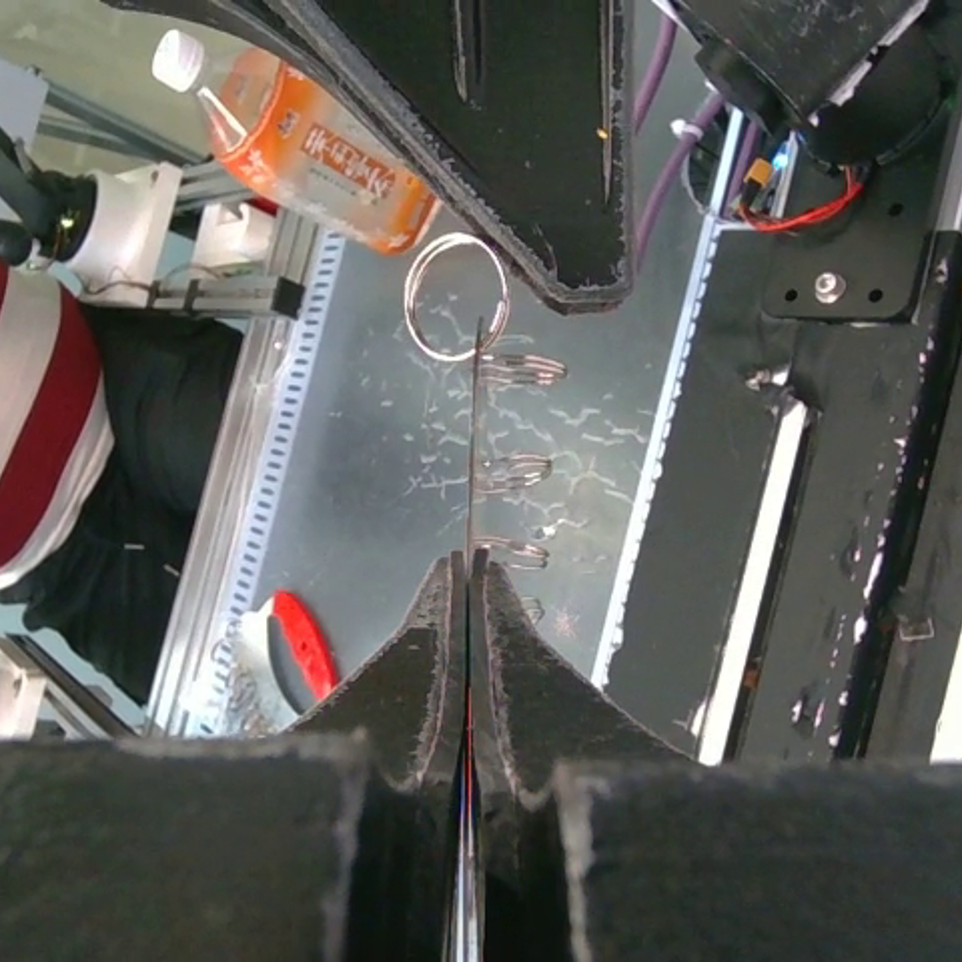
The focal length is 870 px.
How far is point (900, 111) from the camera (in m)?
0.366
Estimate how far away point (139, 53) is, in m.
1.902
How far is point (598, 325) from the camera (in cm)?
49.4
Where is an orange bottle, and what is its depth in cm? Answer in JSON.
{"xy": [291, 141], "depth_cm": 52.6}
